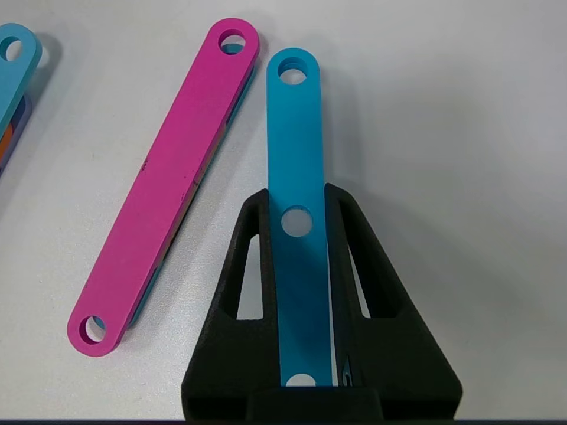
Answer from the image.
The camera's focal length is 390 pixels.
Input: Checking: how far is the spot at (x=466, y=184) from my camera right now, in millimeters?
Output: Close to 137 mm.
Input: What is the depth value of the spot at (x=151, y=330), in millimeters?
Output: The spot at (x=151, y=330) sits about 138 mm away.
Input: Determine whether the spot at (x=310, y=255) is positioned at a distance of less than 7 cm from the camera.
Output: nope
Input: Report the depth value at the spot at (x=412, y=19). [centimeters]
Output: Roughly 14.5 cm.
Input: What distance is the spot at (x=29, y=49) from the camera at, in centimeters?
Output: That's 13.9 cm.
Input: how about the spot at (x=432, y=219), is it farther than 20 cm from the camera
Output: nope
